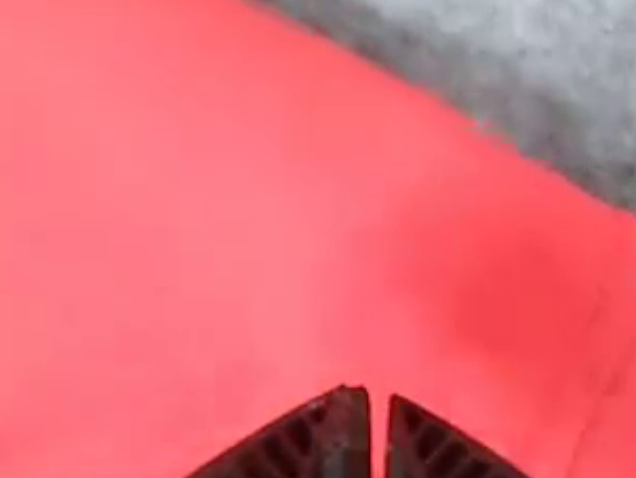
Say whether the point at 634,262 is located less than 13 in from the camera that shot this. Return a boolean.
True
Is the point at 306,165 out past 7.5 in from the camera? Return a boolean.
False
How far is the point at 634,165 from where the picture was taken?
5.6 in.
